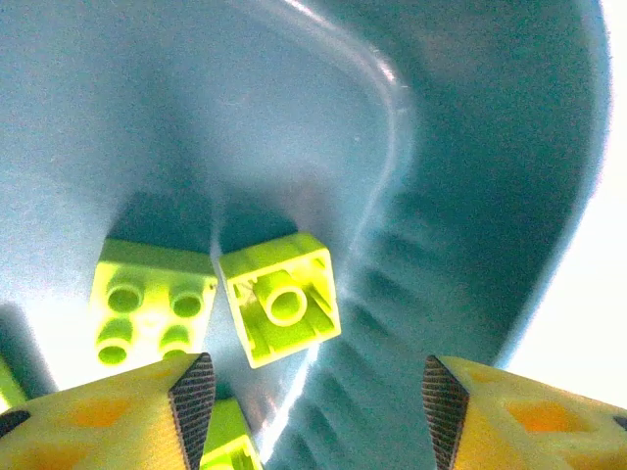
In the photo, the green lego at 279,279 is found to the left of the gripper.
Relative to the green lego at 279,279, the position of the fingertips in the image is lower.
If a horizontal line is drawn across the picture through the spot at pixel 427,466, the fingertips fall above it.
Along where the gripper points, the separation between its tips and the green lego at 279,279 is 0.029 meters.
